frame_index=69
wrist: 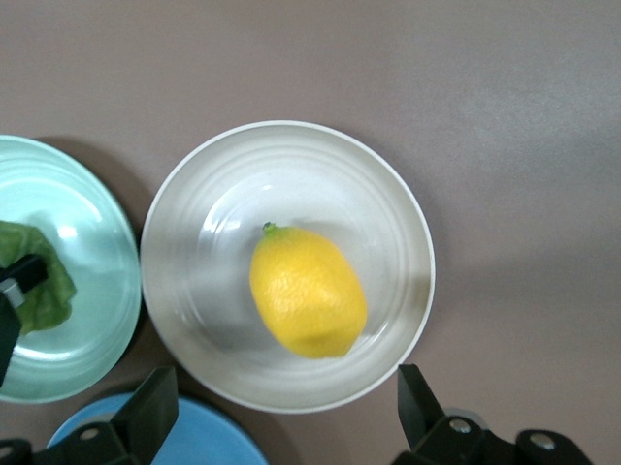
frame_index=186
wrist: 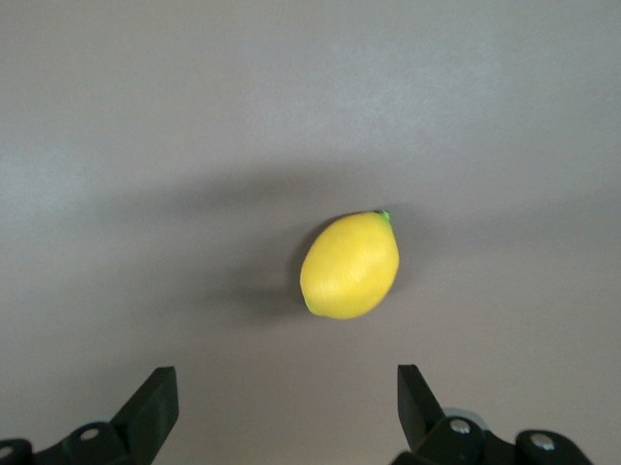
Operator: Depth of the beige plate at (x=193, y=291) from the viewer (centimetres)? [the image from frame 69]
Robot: I'd say 27.6 centimetres.
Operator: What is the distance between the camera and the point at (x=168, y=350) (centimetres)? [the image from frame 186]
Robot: About 32.4 centimetres from the camera.
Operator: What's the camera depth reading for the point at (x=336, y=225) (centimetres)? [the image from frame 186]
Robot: The camera is 26.0 centimetres from the point at (x=336, y=225).
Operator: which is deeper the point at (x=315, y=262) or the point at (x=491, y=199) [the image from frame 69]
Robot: The point at (x=491, y=199), I'd say.
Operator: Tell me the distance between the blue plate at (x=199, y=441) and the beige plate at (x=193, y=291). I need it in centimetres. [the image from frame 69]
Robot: Around 11.9 centimetres, point to point.
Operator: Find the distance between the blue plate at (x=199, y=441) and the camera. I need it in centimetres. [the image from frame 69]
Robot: About 28.8 centimetres.
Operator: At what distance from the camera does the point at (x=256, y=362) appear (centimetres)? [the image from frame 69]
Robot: About 27.3 centimetres.
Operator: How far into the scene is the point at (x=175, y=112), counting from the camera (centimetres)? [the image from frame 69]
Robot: Its depth is about 26.9 centimetres.
